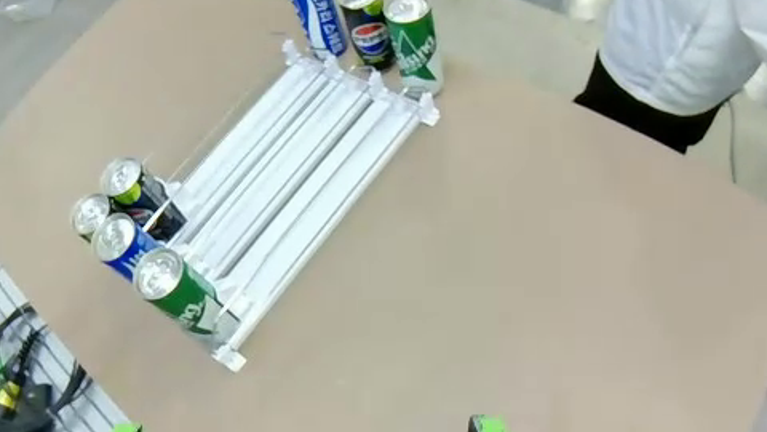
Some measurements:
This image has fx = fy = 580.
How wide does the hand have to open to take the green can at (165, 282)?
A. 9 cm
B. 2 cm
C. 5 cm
C
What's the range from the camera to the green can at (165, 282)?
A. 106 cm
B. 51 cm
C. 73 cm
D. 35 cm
B
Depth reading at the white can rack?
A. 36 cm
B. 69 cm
B
